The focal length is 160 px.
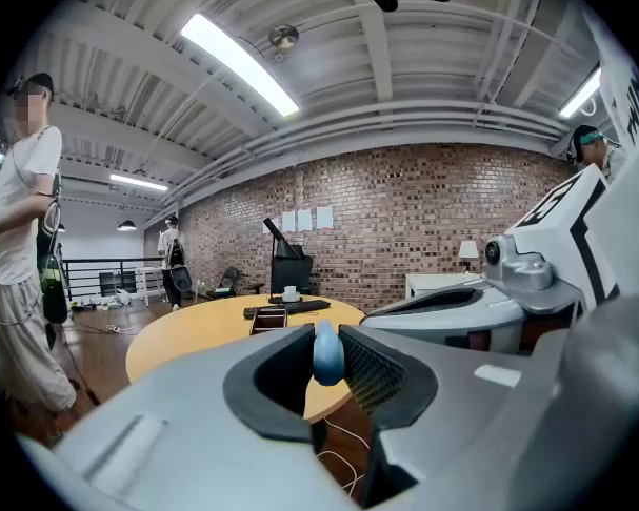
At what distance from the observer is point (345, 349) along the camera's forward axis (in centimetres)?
9.5

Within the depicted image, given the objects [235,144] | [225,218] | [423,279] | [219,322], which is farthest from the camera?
[225,218]

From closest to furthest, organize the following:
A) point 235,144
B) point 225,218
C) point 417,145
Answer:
point 417,145 → point 235,144 → point 225,218

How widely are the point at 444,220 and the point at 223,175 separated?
12.831 ft

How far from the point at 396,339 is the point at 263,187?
2813 millimetres

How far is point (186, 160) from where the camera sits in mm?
2116

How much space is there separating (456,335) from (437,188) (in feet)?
7.007

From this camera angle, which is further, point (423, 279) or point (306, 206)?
point (306, 206)

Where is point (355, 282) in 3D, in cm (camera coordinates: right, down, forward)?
(44.4, 33.7, 193.2)

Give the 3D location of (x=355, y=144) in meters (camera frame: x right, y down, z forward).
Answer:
(0.481, -1.514, 1.848)

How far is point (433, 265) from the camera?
1582 millimetres

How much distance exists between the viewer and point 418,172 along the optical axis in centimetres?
158.8

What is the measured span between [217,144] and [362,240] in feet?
9.816

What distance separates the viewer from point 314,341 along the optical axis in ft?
0.321

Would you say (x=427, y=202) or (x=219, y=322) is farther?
(x=427, y=202)

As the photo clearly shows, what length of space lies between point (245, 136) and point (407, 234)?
2891 mm

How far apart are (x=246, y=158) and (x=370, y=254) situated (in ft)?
7.930

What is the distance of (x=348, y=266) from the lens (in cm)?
195.5

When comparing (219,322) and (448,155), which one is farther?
(448,155)

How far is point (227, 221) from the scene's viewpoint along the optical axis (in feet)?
9.174

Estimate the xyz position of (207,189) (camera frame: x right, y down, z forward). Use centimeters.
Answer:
(-260.0, -150.3, 308.4)

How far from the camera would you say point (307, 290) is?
1.444 metres

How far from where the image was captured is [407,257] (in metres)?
1.691
